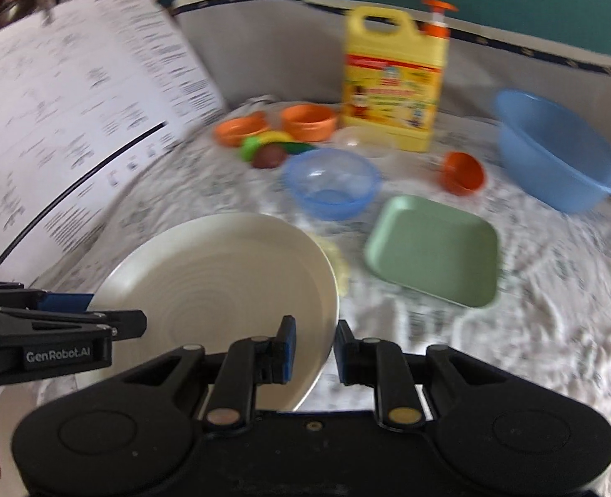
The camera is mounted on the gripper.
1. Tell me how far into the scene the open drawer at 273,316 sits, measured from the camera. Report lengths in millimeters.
I can't tell, because I don't see any open drawer.
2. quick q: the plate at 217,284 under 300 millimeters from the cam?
yes
